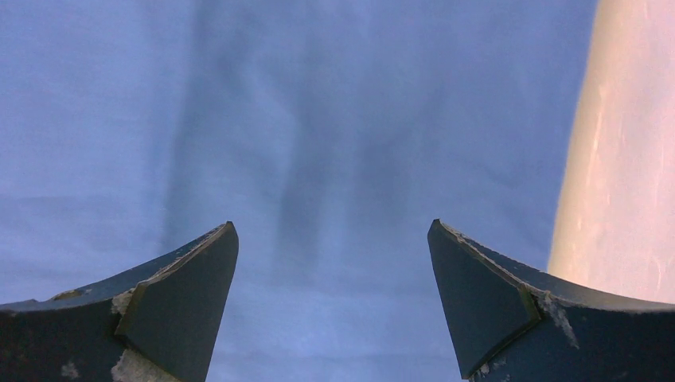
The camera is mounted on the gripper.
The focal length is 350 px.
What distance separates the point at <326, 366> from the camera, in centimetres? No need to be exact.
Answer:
23 centimetres
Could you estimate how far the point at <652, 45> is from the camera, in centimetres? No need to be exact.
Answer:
22 centimetres
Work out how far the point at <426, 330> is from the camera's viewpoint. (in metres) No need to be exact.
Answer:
0.24 metres
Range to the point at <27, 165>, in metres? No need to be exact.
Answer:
0.18 metres
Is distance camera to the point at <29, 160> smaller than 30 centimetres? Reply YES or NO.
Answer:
YES
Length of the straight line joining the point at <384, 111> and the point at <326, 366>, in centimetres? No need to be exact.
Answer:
17 centimetres
